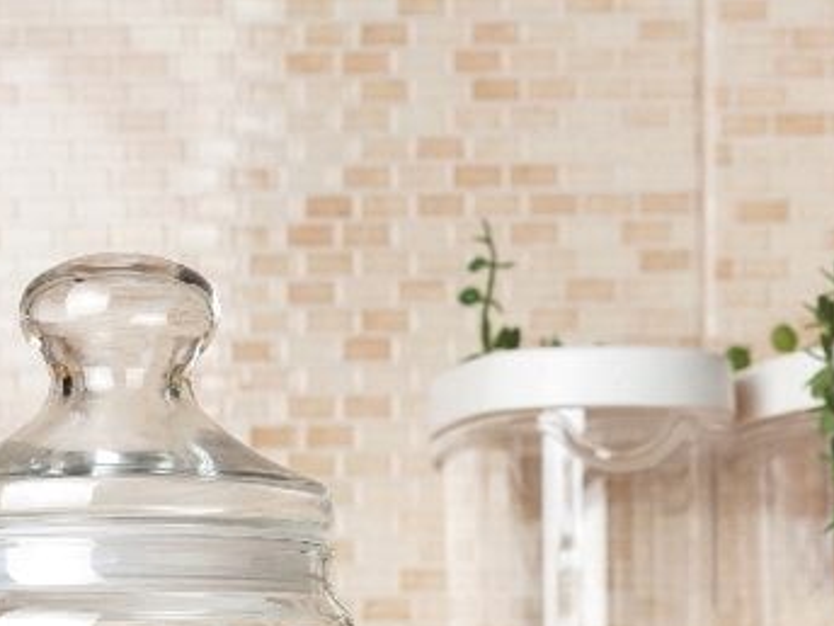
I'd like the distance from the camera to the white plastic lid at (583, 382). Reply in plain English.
36.1 in from the camera.
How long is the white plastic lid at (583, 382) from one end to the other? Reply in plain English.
Looks like 3.0 in.
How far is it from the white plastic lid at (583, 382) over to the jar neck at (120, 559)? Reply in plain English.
Best guess: 6.6 in.
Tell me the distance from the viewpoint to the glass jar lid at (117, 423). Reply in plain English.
About 32.4 in.
